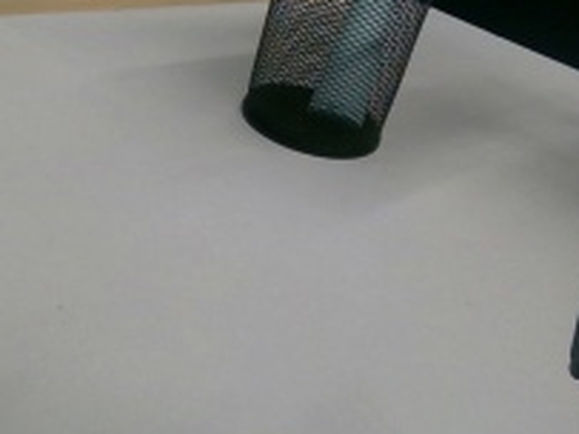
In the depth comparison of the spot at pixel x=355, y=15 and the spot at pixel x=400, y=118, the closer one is the spot at pixel x=355, y=15.
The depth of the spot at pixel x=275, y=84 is 13.0 inches.
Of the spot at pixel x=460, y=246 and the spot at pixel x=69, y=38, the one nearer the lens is the spot at pixel x=460, y=246.
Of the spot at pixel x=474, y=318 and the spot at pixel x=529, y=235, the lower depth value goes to the spot at pixel x=474, y=318.
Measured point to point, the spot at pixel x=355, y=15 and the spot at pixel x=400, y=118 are 5.2 inches apart.
